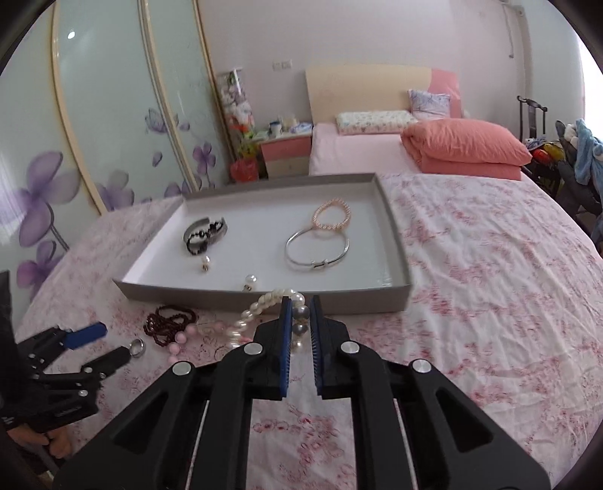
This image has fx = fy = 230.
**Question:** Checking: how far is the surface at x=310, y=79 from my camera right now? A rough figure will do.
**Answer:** The surface at x=310, y=79 lies at roughly 168 cm from the camera.

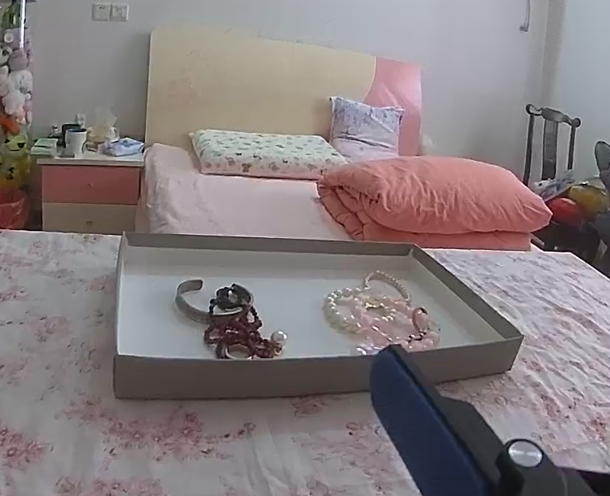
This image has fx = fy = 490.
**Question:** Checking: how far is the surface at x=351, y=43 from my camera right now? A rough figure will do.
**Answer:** The surface at x=351, y=43 lies at roughly 244 cm from the camera.

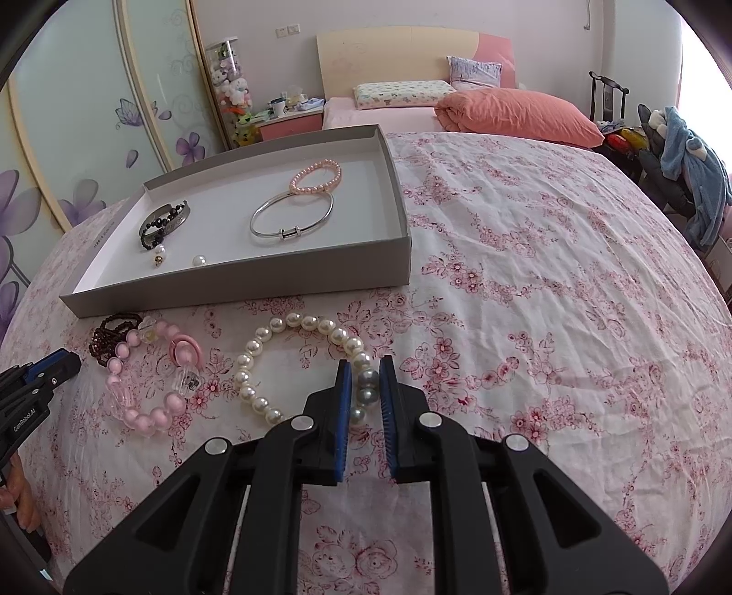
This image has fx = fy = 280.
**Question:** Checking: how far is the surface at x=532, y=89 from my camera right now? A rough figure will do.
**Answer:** The surface at x=532, y=89 lies at roughly 158 cm from the camera.

